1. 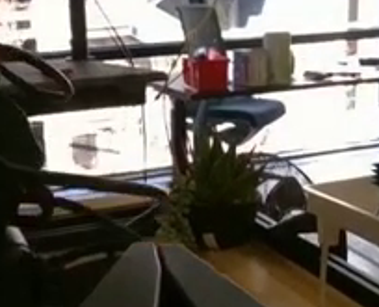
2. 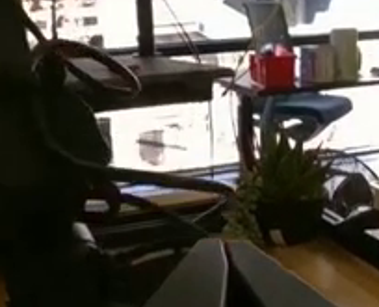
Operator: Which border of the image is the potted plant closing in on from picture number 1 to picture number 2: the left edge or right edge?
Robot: Right edge.
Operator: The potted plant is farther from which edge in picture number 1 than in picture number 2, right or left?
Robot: Right.
